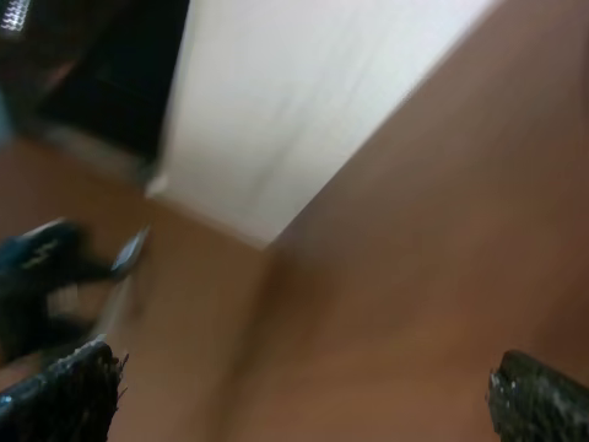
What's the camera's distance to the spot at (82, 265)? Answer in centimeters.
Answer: I'd estimate 34.8 centimeters.
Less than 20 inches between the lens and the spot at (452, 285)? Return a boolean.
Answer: true
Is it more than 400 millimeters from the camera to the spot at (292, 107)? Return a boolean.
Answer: true
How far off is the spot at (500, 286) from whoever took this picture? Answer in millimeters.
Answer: 293 millimeters from the camera.
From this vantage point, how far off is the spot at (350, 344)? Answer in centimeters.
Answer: I'd estimate 47.5 centimeters.
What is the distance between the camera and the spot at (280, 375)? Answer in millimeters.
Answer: Its depth is about 648 millimeters.
